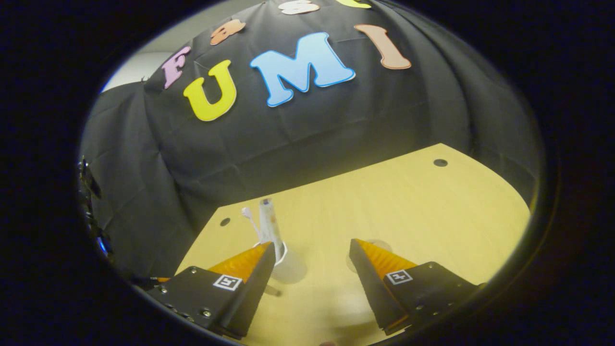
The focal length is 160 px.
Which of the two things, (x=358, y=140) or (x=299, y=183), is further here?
(x=299, y=183)

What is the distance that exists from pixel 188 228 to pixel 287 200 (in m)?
0.736

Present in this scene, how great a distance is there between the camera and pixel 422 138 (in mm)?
517

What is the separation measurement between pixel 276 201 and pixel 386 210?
399mm

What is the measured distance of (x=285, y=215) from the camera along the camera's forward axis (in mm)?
483

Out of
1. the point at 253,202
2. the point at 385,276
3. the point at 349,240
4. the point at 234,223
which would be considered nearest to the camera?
the point at 385,276

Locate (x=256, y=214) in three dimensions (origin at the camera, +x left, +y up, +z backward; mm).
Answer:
(194, -160, -544)

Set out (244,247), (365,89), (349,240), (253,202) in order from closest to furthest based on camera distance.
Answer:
(349,240) < (244,247) < (365,89) < (253,202)

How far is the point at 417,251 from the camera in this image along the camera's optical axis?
207mm

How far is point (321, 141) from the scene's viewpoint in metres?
0.587

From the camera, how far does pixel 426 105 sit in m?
0.442

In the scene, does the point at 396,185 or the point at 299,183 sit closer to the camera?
the point at 396,185

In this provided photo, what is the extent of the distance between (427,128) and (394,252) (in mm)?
601

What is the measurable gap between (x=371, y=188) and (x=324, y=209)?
16.5 centimetres

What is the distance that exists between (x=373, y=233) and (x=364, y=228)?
28mm

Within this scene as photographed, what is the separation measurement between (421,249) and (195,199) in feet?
3.445

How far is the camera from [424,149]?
52.4 cm

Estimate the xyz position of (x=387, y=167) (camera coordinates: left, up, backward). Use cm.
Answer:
(-29.6, 4.0, -52.0)

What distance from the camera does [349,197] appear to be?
0.456 metres

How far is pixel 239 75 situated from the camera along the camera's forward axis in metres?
0.466

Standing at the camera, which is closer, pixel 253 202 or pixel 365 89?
pixel 365 89

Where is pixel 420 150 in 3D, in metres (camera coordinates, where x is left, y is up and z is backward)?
(-0.486, 0.128, -0.527)

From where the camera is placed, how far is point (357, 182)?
51.4 centimetres
